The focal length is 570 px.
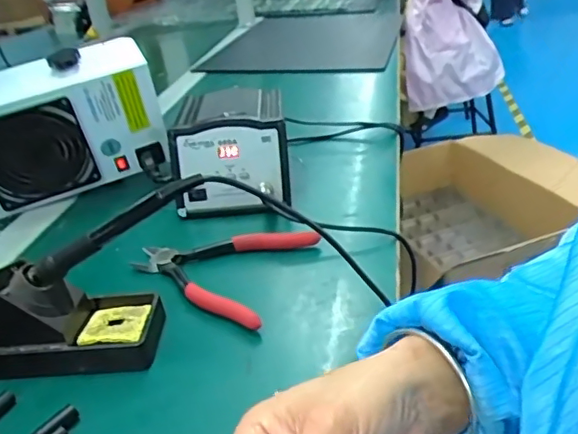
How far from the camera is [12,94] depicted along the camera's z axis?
0.71 m

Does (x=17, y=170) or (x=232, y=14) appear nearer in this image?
(x=17, y=170)

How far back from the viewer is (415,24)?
93.54 inches

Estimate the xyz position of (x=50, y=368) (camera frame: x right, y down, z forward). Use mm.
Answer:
(-186, 118, 449)

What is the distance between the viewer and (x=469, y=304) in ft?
0.99

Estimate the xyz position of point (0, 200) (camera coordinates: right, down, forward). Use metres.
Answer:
(-0.346, -0.020, 0.690)

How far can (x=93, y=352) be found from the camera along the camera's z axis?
44.1 centimetres

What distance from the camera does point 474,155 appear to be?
2.24m

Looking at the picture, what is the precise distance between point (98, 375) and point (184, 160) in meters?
0.28

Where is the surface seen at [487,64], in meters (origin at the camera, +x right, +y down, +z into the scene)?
(0.856, -0.658, 2.479)

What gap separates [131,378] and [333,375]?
22.2 centimetres

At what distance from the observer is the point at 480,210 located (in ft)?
6.96

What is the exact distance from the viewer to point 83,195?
2.437ft

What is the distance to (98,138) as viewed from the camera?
70.4 cm

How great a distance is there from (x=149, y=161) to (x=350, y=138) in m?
0.30

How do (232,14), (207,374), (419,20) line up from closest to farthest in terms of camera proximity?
(207,374) → (232,14) → (419,20)

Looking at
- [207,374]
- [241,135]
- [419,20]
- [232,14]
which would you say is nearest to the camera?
[207,374]

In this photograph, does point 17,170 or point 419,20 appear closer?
point 17,170

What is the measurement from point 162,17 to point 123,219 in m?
1.98

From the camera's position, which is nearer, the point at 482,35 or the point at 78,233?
the point at 78,233

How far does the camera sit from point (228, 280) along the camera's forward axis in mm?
553

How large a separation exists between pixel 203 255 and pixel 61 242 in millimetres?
189

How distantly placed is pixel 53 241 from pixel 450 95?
213.6cm
